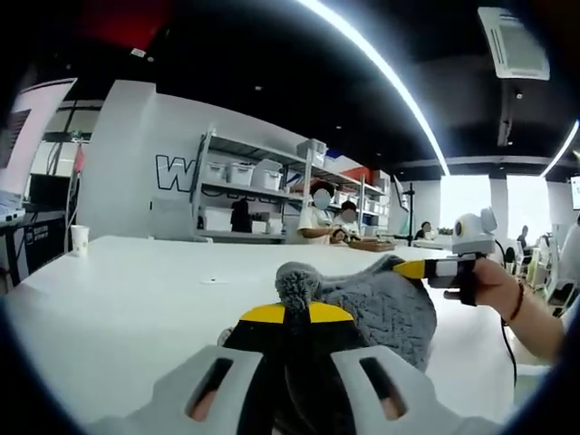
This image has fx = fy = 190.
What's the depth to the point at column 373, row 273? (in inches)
9.0 inches.

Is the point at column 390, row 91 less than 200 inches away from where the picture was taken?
Yes.

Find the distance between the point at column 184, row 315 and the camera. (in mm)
236 millimetres.

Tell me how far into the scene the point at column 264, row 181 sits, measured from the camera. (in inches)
92.8 inches.

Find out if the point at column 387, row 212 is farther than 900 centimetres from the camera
No.

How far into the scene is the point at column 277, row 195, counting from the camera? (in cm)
247.7 centimetres.

